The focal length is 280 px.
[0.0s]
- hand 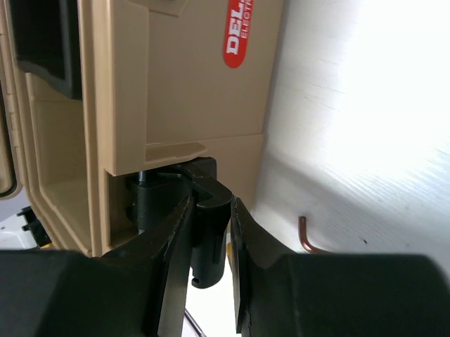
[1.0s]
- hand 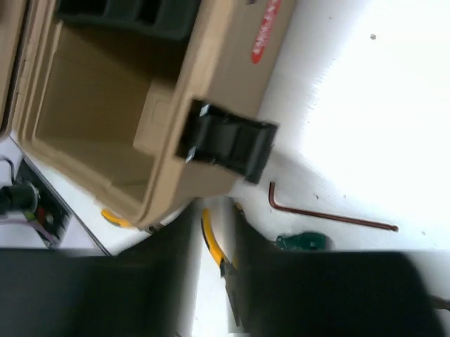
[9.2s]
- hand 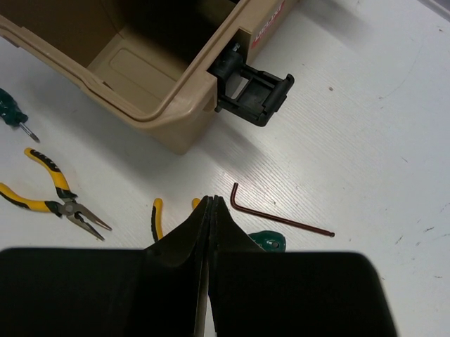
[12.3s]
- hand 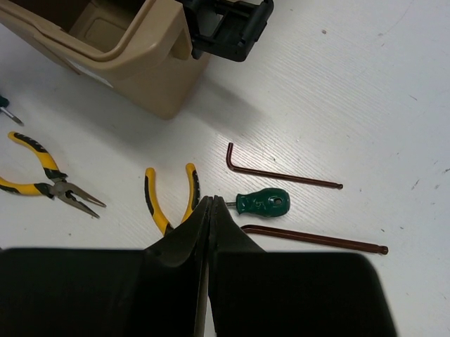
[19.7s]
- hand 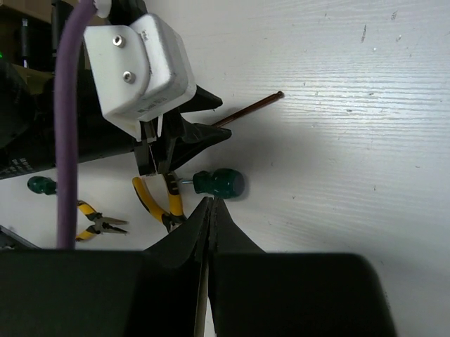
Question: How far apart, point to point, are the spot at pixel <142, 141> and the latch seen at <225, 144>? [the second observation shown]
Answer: 27.6 centimetres

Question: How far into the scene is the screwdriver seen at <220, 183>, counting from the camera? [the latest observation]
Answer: 29.6 centimetres

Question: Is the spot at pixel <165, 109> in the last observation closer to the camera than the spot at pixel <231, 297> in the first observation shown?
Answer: yes

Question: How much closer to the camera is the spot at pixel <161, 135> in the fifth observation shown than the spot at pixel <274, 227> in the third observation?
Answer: 15.1 centimetres

